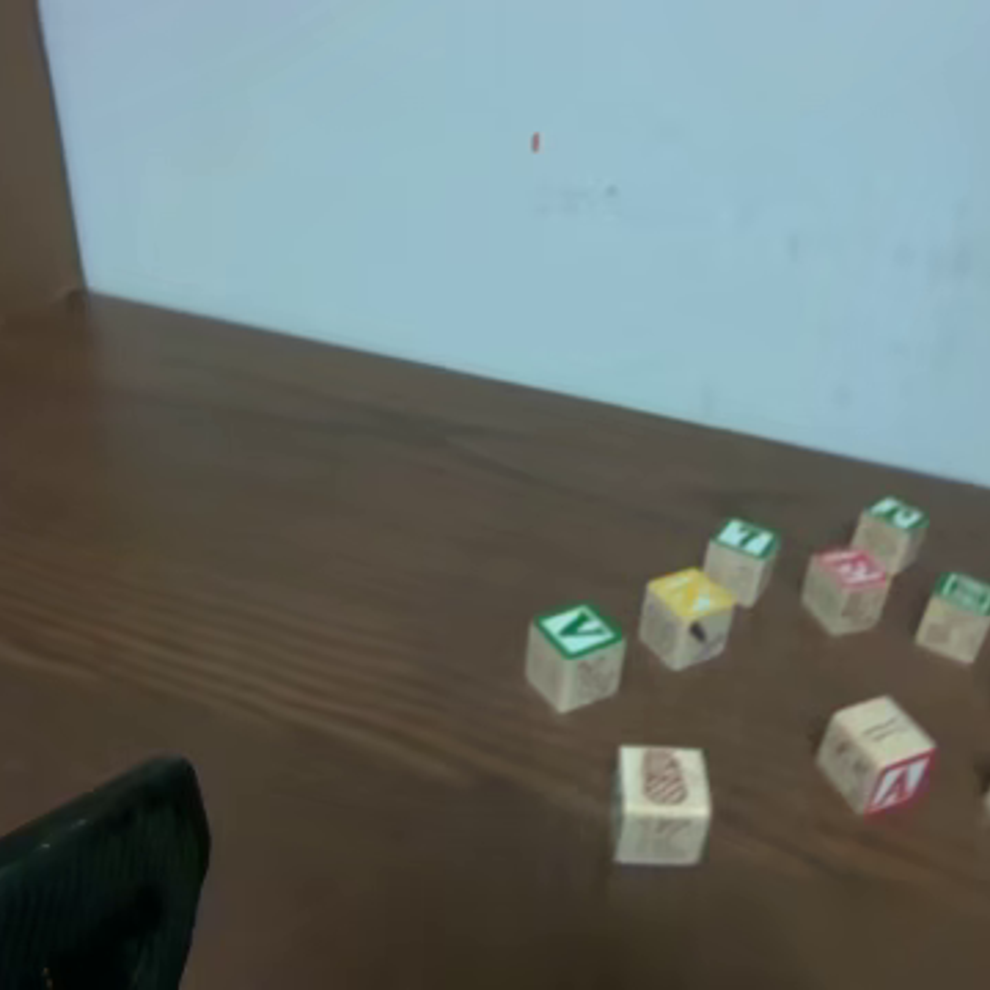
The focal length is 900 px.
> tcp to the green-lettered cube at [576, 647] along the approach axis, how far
233 mm in the pointing direction.
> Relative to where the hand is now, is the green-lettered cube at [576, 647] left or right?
I'm going with left.
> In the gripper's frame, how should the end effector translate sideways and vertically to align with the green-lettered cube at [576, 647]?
Move 21 mm left and 146 mm down.
